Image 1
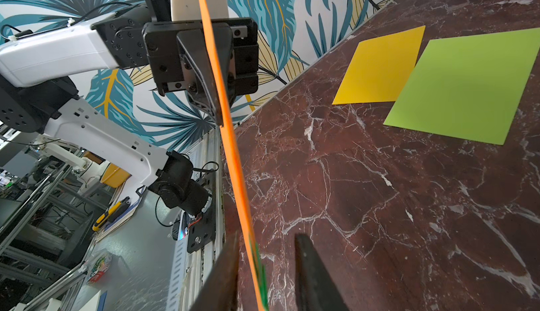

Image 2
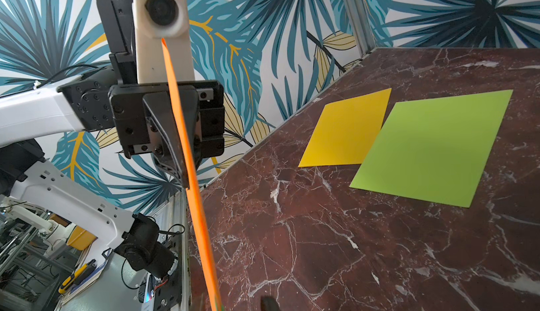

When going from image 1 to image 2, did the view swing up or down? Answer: up
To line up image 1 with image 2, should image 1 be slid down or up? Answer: down
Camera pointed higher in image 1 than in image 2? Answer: no
